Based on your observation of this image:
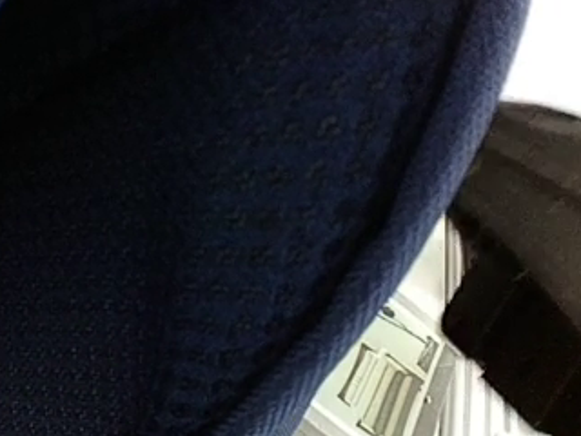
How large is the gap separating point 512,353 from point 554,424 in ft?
0.073

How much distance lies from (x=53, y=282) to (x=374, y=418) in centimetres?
38.1

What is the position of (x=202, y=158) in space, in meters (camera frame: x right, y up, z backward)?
(-0.012, 0.008, -0.080)

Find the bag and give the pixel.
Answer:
(55,88)

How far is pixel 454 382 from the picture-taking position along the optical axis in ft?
1.970

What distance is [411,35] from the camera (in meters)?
0.073

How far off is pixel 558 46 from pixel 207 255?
75.3 centimetres

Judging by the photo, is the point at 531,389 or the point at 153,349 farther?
the point at 531,389

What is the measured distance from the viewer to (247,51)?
0.078 meters

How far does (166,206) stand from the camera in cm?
8.2

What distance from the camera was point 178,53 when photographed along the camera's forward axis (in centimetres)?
8.2

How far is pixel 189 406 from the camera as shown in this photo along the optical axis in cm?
7.8

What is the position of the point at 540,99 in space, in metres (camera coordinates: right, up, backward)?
(0.333, 0.146, -0.764)

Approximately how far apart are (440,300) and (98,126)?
629 millimetres

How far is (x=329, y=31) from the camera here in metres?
0.075

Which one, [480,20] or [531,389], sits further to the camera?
[531,389]

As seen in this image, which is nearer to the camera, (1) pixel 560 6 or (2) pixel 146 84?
(2) pixel 146 84

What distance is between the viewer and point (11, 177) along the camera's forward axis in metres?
0.087
